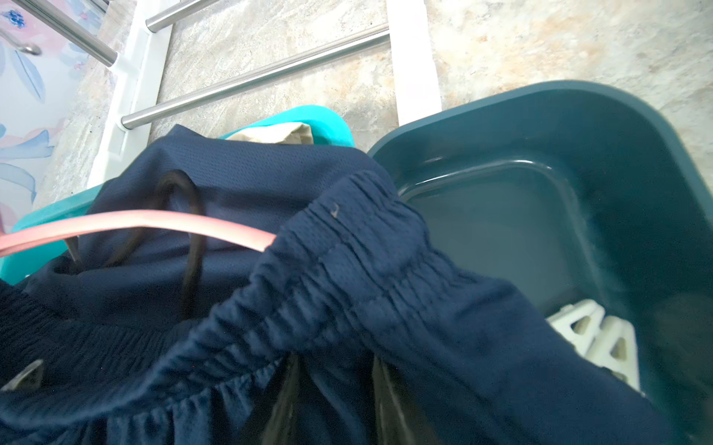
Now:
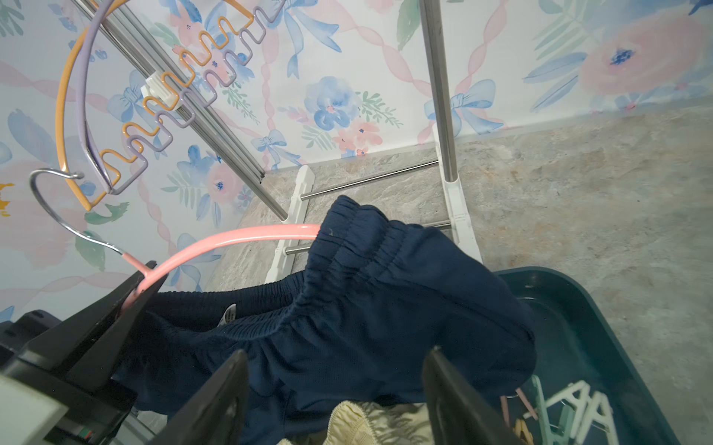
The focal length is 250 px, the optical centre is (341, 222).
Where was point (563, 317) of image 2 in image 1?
[572, 189]
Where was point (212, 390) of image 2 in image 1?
on the gripper
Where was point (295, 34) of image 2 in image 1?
out of view
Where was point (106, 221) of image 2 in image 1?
out of view
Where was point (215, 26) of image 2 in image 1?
out of view
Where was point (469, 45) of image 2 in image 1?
out of view
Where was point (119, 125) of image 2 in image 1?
out of view
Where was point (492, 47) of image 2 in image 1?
out of view
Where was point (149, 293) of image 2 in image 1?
moved
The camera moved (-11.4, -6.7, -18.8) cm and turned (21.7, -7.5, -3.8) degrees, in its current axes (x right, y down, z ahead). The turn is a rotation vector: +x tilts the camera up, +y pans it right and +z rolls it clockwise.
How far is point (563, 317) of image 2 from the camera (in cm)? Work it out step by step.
Match in image 1: (572, 189)
Lens distortion: small
With the camera's turn undone = (572, 189) rotated by (-21.7, 7.5, 3.8) degrees = (651, 308)
Disparity in x = 651 - 563 = 88 px
Pixels from centre = 651 - 341 = 310 px
Depth = (focal length * move right - pixels from centre * move ahead) / disparity = (250 * (-11.4) - 310 * (-18.8)) / 88 = (-2850 - (-5828)) / 88 = 2978 / 88 = 33.8 cm
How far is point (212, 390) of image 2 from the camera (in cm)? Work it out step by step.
Match in image 1: it moves with the camera, so can't triangulate
Estimated depth: about 6.9 cm
